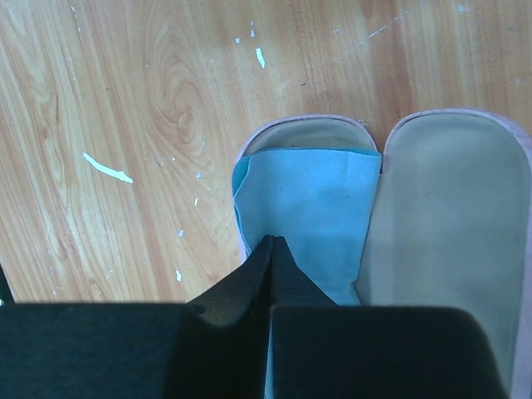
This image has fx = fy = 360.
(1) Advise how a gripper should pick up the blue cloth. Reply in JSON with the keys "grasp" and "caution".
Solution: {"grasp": "pinch a raised fold or a free edge of the cloth and lift gently", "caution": "avoid catching the rim of the grey item underneath"}
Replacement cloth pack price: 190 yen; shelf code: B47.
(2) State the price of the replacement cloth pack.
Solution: The replacement cloth pack costs 190 yen.
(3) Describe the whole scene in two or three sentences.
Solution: A folded light blue cloth lies on one half of a grey, two-part item with rounded ends and a pale pinkish rim. The item rests on a wood-grain surface marked with white scuffs, and a dark gripper reaches in from the bottom of the view.
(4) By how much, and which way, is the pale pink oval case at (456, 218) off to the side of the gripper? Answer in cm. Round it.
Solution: right: 7 cm
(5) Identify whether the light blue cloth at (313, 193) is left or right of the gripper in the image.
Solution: right
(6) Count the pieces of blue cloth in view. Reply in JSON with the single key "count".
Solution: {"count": 1}
